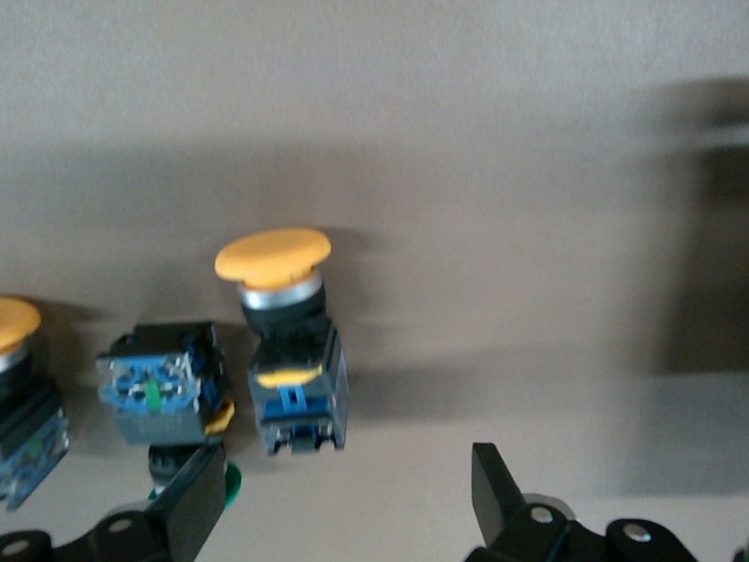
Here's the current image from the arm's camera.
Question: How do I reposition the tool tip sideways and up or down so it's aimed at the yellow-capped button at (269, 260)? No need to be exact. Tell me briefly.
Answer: 1 inch left and 3 inches up should do it.

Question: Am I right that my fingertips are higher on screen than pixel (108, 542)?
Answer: Yes.

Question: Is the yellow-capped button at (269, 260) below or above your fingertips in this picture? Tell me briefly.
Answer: The yellow-capped button at (269, 260) appears above the fingertips in the picture.

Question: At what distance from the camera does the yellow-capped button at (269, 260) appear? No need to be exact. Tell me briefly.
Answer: The yellow-capped button at (269, 260) sits about 6 inches away.

